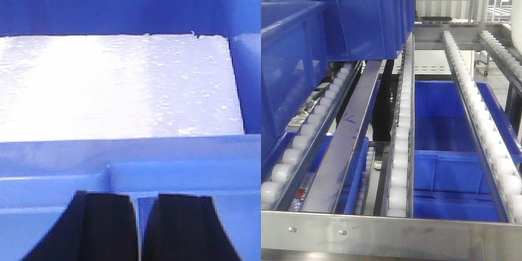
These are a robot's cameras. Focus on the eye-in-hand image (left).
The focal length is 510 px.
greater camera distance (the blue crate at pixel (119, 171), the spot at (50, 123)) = spot at (50, 123)
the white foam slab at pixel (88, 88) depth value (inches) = 16.3
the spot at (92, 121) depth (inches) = 14.4
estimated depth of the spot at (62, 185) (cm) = 16.1
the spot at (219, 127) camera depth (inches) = 13.9
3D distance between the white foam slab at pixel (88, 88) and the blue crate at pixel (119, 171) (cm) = 25.6
